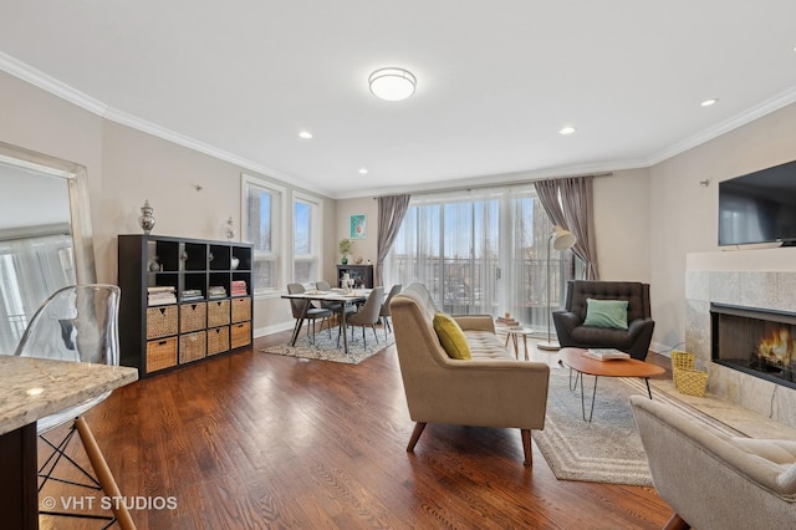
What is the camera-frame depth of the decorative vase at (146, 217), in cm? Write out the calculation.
Opposite edges: (144, 201), (150, 233)
Real size across the line of sight ~ 33.4 cm
Size in the image = sqrt((150 - 144)**2 + (233 - 201)**2) = 33 px
Focal length ~ 330 px
Distance = focal length * real size / size in the image = 330 * 33.4 / 33 = 334.0 cm
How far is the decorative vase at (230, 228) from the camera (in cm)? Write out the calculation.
Opposite edges: (228, 216), (231, 240)
Real size across the line of sight ~ 33.1 cm
Size in the image = sqrt((231 - 228)**2 + (240 - 216)**2) = 24 px
Distance = focal length * real size / size in the image = 330 * 33.1 / 24 = 455.1 cm
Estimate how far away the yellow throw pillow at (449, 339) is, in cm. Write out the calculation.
Opposite edges: (438, 312), (463, 360)
Real size across the line of sight ~ 35.2 cm
Size in the image = sqrt((463 - 438)**2 + (360 - 312)**2) = 54 px
Distance = focal length * real size / size in the image = 330 * 35.2 / 54 = 215.1 cm
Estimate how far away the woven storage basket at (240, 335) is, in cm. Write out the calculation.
Opposite edges: (240, 323), (240, 347)
Real size across the line of sight ~ 31.7 cm
Size in the image = 347 - 323 = 24 px
Distance = focal length * real size / size in the image = 330 * 31.7 / 24 = 435.9 cm
